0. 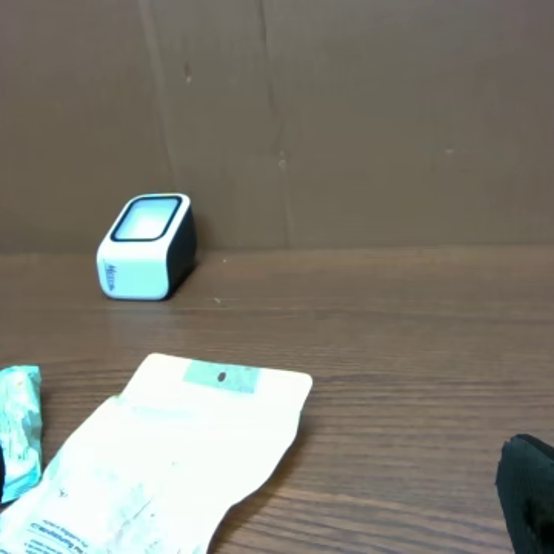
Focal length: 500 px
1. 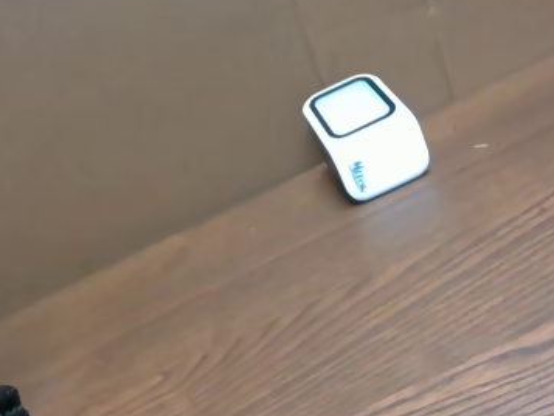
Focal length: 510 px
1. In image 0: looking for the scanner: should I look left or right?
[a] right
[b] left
b
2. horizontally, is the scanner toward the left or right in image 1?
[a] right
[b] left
a
